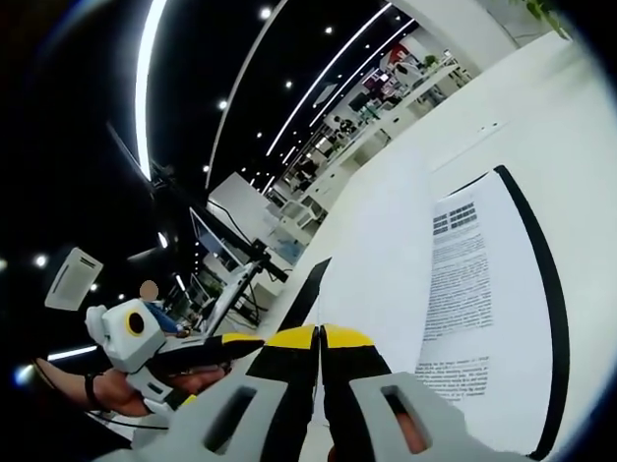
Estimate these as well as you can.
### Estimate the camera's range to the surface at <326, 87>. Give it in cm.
Looks like 513.6 cm.

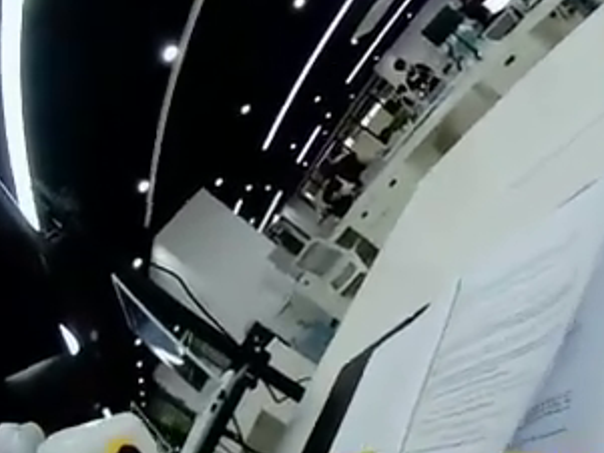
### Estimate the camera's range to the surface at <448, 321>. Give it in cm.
Looks like 33.4 cm.

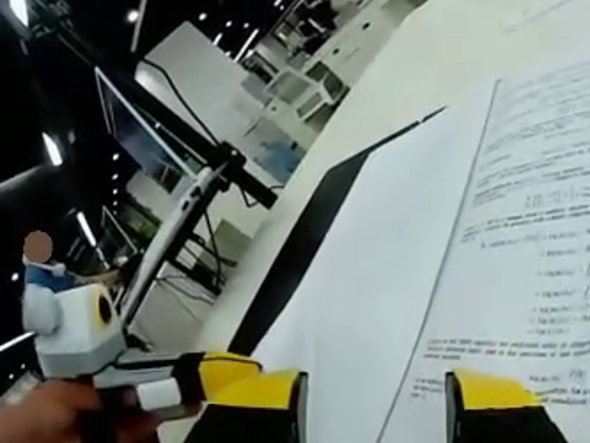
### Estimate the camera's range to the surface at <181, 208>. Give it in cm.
Looks like 53.4 cm.

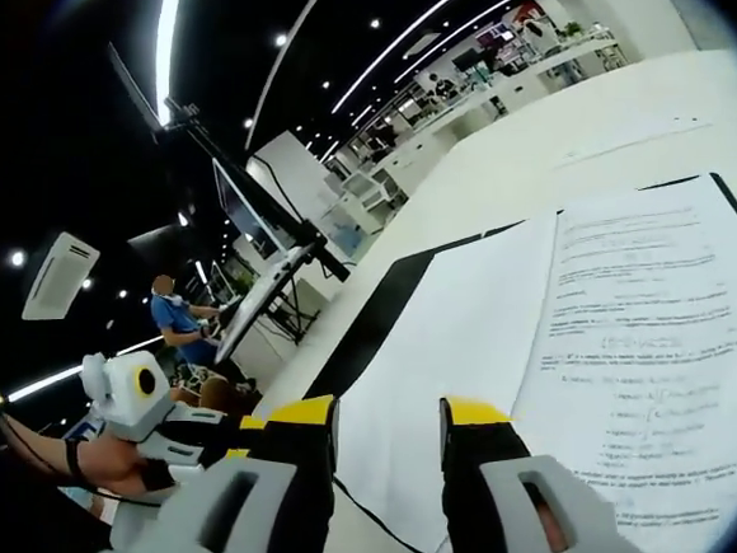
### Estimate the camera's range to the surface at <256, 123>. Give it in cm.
Looks like 344.7 cm.

